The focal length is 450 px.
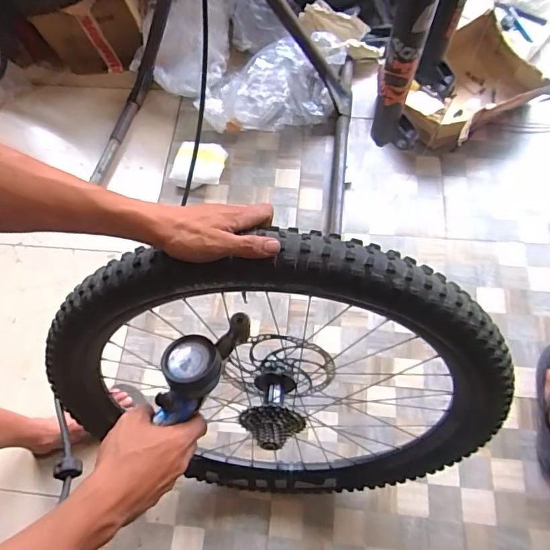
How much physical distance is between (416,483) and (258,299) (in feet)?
1.800

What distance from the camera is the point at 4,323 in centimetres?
116.3

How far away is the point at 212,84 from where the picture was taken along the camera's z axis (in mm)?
1397

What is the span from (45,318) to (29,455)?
12.99 inches

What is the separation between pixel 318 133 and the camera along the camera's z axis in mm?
1376

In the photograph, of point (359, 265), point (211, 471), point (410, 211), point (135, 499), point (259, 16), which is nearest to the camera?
point (135, 499)

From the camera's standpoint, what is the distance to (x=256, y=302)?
1.146 m

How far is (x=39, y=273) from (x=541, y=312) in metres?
1.308

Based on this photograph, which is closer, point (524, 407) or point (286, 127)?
point (524, 407)

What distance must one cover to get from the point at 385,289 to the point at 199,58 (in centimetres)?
118.3

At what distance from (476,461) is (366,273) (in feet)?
2.439

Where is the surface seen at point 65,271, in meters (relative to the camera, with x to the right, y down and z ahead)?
(-0.570, -0.010, 1.224)

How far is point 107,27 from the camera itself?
53.92 inches

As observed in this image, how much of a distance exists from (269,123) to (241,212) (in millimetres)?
949

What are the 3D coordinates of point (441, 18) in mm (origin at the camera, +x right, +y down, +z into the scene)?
(267, -411, 721)

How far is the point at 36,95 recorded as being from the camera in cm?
152.8

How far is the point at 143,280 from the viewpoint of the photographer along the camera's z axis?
49.5 centimetres

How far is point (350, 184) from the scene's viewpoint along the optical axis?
125.1 cm

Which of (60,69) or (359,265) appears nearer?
(359,265)

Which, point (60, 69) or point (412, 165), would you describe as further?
point (60, 69)

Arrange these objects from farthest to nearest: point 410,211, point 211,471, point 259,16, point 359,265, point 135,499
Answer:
point 259,16, point 410,211, point 211,471, point 359,265, point 135,499

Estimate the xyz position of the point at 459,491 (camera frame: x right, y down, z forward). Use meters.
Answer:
(0.393, 0.461, 0.959)

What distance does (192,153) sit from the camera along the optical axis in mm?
1287
